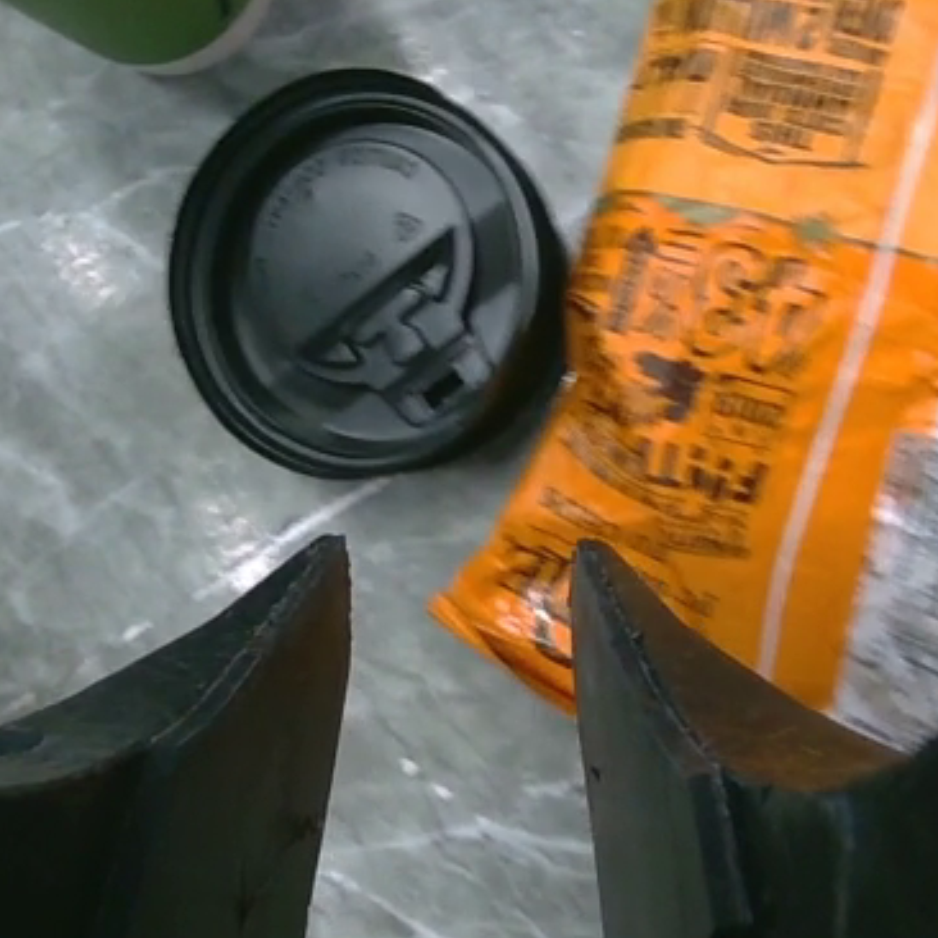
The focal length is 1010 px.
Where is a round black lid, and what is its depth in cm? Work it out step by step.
Pixel: (367, 257)
Edges: (274, 96), (448, 456)
Size in pixels = sqrt((448 - 274)^2 + (456 - 96)^2) = 400 px
Physical size ≈ 9.4 cm
Depth = focal length * physical size / size in pixels = 1010 * 9.4 / 400 = 23.7 cm
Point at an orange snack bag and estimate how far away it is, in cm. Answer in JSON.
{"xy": [931, 303], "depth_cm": 20.9}
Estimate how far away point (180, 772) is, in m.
0.07
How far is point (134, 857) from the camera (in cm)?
6.4
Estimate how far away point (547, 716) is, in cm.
26.2
